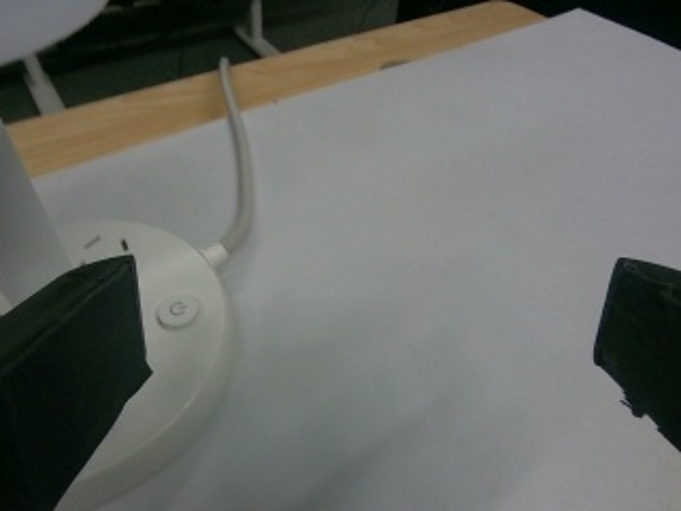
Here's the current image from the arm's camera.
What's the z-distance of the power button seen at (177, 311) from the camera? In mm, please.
It's about 176 millimetres away.

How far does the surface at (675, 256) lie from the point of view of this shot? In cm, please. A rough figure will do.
Roughly 27 centimetres.

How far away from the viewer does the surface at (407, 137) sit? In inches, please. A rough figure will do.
Somewhere near 13 inches.

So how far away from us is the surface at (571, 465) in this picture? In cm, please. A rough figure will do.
18 centimetres or so.

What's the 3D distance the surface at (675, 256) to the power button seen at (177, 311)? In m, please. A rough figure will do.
Estimated: 0.27 metres.

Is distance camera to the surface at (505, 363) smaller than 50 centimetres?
yes

